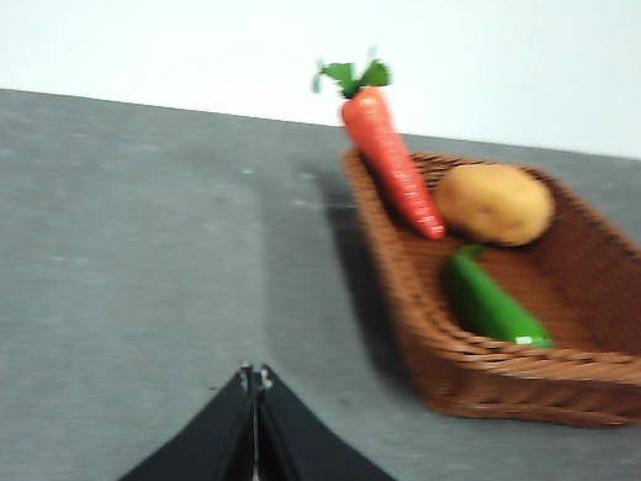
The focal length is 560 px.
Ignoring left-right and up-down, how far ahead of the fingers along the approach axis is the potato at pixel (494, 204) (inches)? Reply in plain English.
Only counting the approach direction, the potato at pixel (494, 204) is forward of the fingertip plane by 12.5 in.
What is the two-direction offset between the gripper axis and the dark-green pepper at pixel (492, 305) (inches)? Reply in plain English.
The sideways and vertical offset from the gripper's axis to the dark-green pepper at pixel (492, 305) is 5.6 in right and 2.6 in down.
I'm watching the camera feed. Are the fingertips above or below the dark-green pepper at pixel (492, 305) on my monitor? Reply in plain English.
In the camera image, the fingertips are below the dark-green pepper at pixel (492, 305).
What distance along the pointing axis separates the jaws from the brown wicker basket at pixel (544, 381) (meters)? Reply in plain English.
Along the gripper's pointing direction, the brown wicker basket at pixel (544, 381) lies ahead of the fingertips by 0.109 m.
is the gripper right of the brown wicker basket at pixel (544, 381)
no
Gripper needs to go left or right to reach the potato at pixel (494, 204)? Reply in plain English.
The potato at pixel (494, 204) is positioned to the gripper's right.
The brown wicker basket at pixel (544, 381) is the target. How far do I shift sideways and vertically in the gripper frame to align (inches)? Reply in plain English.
The in-plane displacement from the gripper axis to the brown wicker basket at pixel (544, 381) amounts to 5.2 in right and 2.6 in down.
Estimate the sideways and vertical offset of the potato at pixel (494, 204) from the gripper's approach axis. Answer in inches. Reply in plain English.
In gripper coordinates, pointing the fingers straight at the potato at pixel (494, 204) calls for a shift of 7.4 in right and 1.3 in down.
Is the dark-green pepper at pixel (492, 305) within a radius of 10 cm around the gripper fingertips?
no
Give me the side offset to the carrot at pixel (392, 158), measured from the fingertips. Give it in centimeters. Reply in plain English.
Compared with the fingertips, the carrot at pixel (392, 158) sits off to the side by 11.2 cm right.
